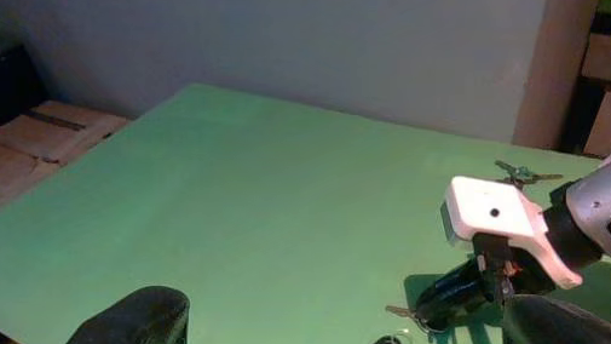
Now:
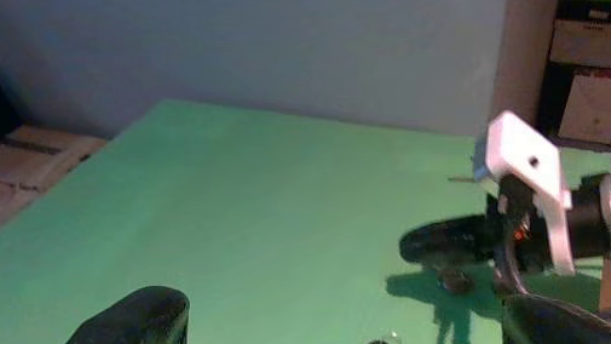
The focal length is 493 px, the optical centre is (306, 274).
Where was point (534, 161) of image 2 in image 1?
moved
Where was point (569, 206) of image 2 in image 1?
moved
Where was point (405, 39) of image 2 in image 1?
[439, 38]
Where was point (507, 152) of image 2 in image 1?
moved
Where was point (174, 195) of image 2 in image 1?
[195, 177]
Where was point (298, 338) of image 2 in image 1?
[308, 327]
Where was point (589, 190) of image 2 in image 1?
moved
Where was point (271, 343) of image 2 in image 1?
[281, 330]
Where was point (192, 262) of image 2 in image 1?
[208, 244]
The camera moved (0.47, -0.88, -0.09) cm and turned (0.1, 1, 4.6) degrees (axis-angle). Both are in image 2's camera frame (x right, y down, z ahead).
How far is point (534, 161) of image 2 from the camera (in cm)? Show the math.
Same point in image 1: it moved, so can't triangulate
Depth by eye: about 28.2 cm
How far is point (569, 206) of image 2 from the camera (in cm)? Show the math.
Same point in image 1: it moved, so can't triangulate
Depth by eye: about 30.0 cm
